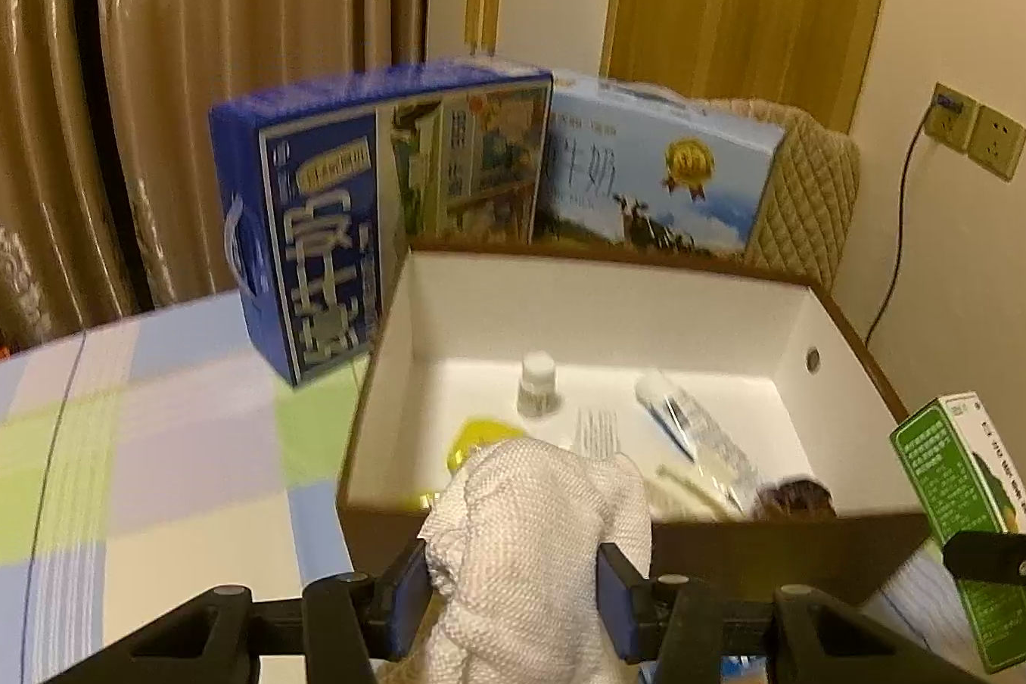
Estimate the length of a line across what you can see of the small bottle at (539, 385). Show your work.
True size ≈ 5.2 cm
Edge pixels: (539, 353), (539, 419)
Apparent size = 419 - 353 = 66 px
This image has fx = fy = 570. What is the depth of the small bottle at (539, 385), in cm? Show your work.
Depth = focal length · true size / apparent size = 570 · 5.2 / 66 = 44.9 cm
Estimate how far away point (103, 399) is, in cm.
41.2
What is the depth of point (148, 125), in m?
0.99
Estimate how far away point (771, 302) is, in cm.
44.0
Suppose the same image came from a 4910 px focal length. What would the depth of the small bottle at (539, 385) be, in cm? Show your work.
Depth = focal length · true size / apparent size = 4910 · 5.2 / 66 = 386.8 cm
